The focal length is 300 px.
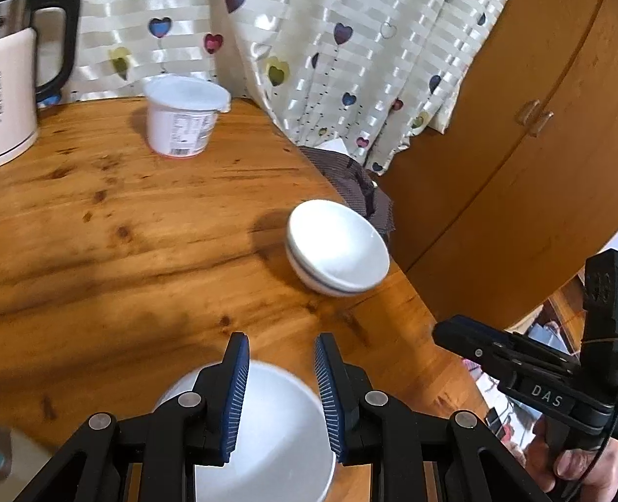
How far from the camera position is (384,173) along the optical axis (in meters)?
1.075

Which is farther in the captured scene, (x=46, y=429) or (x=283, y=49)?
(x=283, y=49)

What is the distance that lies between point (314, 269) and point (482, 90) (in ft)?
2.962

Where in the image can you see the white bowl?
[262,456]

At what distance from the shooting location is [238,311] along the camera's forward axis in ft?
0.869

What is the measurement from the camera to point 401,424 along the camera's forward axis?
66mm

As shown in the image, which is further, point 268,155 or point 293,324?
point 268,155

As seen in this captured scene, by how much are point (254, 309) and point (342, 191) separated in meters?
0.566

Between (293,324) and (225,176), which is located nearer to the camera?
(293,324)

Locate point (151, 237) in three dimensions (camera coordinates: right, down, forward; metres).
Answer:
(-0.158, -0.015, 0.273)

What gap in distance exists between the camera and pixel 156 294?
0.782 feet

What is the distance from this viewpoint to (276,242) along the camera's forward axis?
343mm

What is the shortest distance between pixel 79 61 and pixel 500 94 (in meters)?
1.054

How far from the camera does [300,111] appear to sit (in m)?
0.715

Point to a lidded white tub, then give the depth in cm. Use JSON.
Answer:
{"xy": [184, 121], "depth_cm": 32.4}

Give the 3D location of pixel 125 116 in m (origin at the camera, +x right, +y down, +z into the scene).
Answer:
(-0.295, -0.228, 0.391)

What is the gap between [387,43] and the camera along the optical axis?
681mm

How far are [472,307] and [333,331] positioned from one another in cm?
84.9

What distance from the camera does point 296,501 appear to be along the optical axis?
0.130 metres
